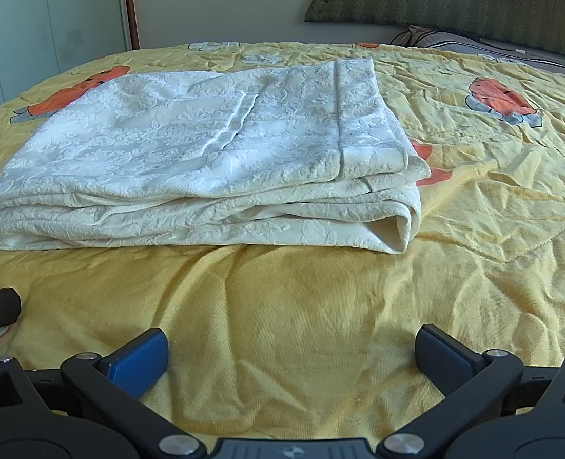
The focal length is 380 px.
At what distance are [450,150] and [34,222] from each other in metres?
0.283

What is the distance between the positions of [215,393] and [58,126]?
0.818 ft

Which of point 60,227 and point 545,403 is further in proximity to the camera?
point 60,227

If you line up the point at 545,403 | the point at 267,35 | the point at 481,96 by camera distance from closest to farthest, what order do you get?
the point at 545,403, the point at 481,96, the point at 267,35

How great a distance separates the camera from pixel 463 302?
0.513ft

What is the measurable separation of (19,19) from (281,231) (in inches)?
45.83

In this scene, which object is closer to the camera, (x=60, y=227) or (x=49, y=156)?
(x=60, y=227)

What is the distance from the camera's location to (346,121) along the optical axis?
9.35 inches

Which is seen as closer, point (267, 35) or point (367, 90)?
point (367, 90)

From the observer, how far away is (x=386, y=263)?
0.585 ft

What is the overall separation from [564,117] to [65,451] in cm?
52.8

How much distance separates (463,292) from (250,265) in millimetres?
101

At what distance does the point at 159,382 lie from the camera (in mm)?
129

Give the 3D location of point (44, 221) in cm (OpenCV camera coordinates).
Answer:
(-12.4, -0.5, 17.4)

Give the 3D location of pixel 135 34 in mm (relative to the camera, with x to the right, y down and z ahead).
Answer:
(-633, -841, 1414)

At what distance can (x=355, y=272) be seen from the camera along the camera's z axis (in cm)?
17.3

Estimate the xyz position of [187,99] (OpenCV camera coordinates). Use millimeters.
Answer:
(-79, -108, 300)

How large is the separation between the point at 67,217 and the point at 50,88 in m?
0.495

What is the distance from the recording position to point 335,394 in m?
0.123

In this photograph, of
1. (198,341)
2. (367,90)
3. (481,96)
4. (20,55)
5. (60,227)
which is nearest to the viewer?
(198,341)

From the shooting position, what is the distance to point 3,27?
29.33 inches

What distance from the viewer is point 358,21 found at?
126.3 cm

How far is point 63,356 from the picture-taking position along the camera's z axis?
13.6 cm
